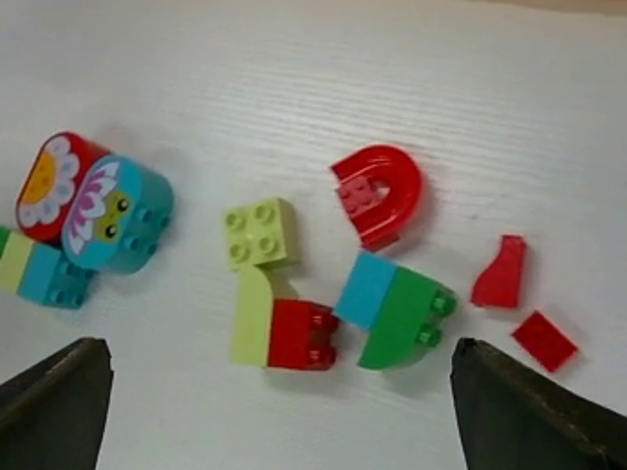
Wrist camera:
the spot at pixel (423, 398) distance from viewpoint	326 millimetres
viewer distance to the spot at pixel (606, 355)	303 millimetres
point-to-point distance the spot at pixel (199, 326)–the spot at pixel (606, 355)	196 millimetres
